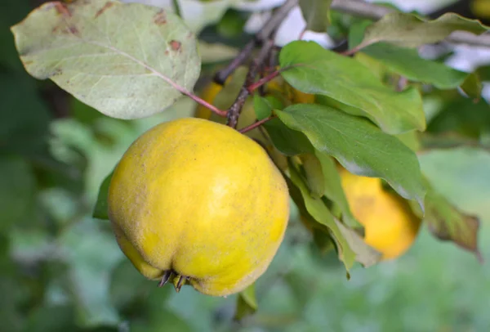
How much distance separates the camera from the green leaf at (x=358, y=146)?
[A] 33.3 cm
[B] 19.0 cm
[A]
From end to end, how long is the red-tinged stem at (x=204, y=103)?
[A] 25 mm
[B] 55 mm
[A]
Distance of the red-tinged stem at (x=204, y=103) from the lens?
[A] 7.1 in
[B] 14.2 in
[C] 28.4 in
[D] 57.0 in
[B]
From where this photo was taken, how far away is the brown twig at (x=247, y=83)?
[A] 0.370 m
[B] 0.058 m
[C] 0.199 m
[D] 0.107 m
[A]
